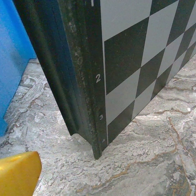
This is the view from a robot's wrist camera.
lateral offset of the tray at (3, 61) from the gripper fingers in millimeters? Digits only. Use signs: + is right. -132
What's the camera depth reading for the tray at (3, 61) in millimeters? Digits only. 180
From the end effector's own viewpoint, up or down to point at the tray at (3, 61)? up
